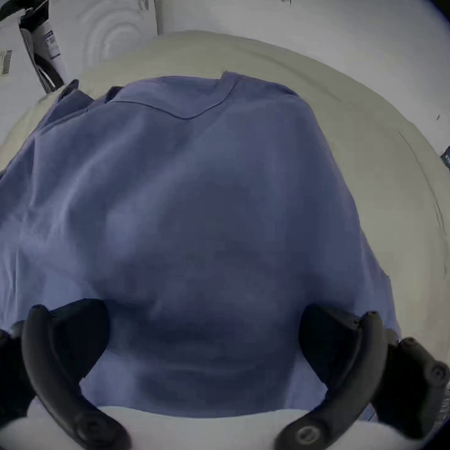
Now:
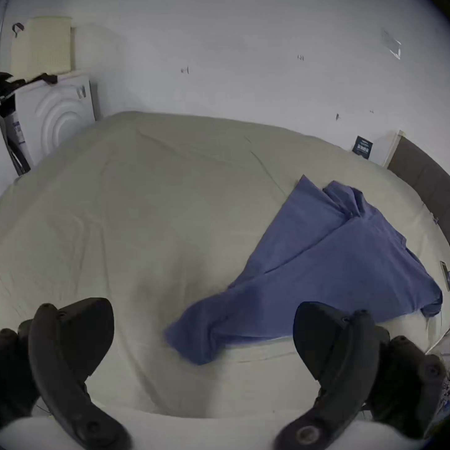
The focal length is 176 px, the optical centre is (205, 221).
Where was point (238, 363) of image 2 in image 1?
out of view
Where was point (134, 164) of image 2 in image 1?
hidden
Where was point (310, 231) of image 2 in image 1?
out of view
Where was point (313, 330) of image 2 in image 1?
on the gripper
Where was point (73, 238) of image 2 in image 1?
hidden
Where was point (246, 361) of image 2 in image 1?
out of view
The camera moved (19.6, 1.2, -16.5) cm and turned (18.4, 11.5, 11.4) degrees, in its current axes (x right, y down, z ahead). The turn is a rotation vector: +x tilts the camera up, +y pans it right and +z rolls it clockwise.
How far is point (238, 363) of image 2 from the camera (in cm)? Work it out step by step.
Match in image 1: out of view, so can't triangulate
Estimated depth ≈ 15.7 cm
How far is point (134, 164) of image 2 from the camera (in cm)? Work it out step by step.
Match in image 1: hidden, so can't triangulate
Estimated depth ≈ 42.2 cm
